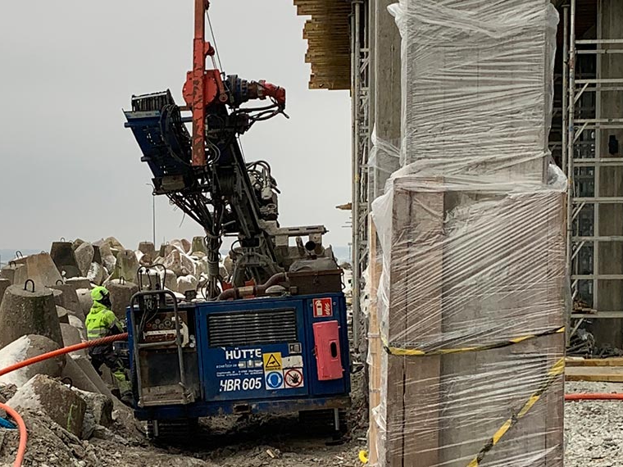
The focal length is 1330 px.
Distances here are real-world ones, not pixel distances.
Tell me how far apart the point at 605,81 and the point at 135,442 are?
6912 millimetres

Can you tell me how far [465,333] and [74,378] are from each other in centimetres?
973

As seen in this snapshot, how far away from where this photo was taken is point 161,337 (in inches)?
450

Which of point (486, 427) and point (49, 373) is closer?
point (486, 427)

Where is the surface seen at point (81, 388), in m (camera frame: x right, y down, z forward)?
(-2.35, 1.60, 13.46)

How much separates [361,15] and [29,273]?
426 inches

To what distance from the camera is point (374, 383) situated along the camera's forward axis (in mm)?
4580

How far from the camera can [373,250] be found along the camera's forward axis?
15.1 feet

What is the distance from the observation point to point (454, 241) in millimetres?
4139

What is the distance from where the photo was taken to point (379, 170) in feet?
18.4

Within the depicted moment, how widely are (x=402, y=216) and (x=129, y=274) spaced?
34.6 meters

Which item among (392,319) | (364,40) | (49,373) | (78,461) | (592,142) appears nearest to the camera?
(392,319)

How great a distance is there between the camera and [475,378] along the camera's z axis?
164 inches

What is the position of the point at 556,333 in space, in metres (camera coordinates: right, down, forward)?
(0.75, 0.31, 4.23)

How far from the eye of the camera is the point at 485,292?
4158 millimetres

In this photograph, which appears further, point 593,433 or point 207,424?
point 207,424

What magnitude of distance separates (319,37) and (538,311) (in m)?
19.9

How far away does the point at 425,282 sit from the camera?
4.10 metres

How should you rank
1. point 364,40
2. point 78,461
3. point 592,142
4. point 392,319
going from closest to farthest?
1. point 392,319
2. point 78,461
3. point 592,142
4. point 364,40

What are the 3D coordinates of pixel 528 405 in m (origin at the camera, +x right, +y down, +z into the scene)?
(0.66, 0.53, 4.20)

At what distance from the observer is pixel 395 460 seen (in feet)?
13.7

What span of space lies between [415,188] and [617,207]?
13656mm

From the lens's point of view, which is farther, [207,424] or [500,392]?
[207,424]
